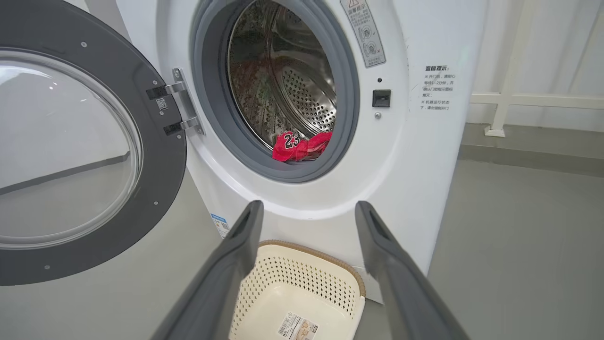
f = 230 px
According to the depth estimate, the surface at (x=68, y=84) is 36.5 centimeters from the camera.
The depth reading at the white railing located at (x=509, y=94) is 96.0 centimeters.
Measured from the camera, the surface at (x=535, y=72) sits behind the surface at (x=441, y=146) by 63.8 centimeters.
